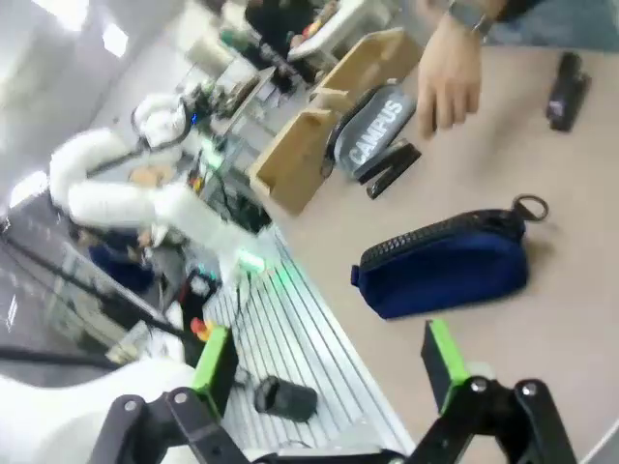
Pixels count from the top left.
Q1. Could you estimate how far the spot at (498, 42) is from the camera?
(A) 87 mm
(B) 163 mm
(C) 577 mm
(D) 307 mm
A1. (C)

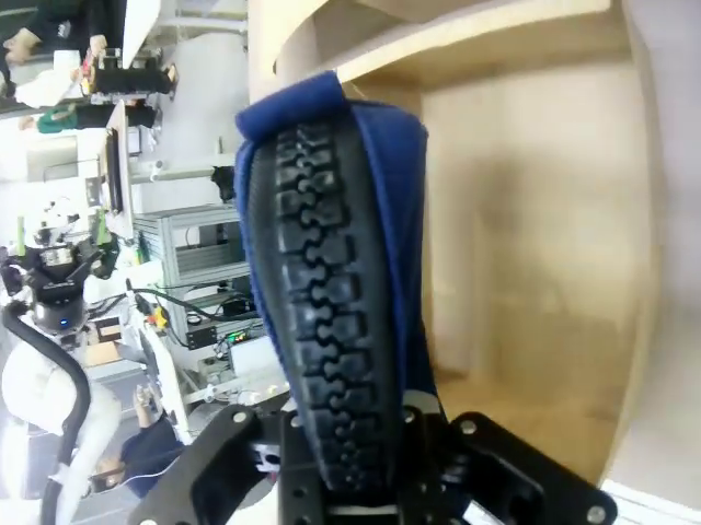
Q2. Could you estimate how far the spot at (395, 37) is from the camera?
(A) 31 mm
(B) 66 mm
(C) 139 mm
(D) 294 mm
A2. (D)

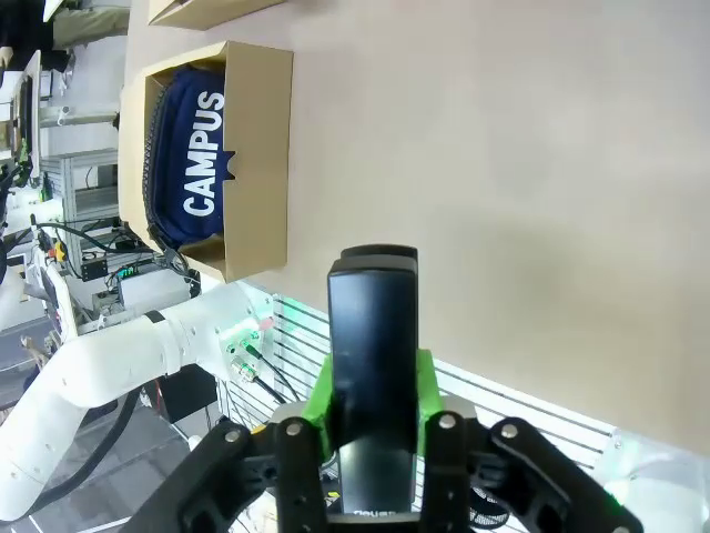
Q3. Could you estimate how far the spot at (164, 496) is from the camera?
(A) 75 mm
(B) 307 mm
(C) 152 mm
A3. (A)

